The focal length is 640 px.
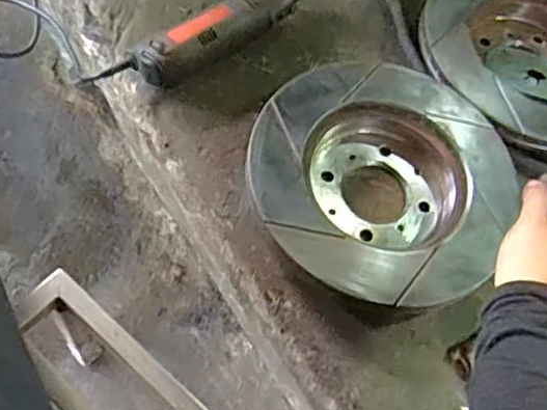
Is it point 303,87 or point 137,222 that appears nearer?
point 303,87

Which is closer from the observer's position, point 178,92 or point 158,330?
point 178,92

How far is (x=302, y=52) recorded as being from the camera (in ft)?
2.28

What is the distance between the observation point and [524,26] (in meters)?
0.74

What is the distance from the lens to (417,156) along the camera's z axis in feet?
2.07

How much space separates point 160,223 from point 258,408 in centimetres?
26.2

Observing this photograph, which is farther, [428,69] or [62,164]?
[62,164]

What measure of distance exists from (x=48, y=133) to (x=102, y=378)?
1.109ft

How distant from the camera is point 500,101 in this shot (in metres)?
0.66

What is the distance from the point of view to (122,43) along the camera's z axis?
68.3cm

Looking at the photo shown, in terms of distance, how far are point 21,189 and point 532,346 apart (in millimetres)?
642

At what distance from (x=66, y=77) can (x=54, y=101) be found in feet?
0.13

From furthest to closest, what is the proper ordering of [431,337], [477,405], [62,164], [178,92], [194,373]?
1. [62,164]
2. [194,373]
3. [178,92]
4. [431,337]
5. [477,405]

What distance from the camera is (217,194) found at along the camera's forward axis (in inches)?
24.09

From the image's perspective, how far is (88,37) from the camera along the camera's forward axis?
2.614 feet

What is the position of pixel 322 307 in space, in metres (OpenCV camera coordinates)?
(0.043, 0.090, 0.556)

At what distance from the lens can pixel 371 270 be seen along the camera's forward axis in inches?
21.27

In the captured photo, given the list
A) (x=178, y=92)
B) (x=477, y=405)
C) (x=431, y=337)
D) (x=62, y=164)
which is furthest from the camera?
(x=62, y=164)

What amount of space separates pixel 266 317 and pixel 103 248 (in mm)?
297

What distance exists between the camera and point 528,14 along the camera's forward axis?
29.01 inches

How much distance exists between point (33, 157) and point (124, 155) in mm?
114

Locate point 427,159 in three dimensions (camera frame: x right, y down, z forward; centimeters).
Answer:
(15.0, -4.5, 62.6)

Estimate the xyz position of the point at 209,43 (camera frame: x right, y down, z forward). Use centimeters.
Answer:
(-6.3, -15.9, 63.8)
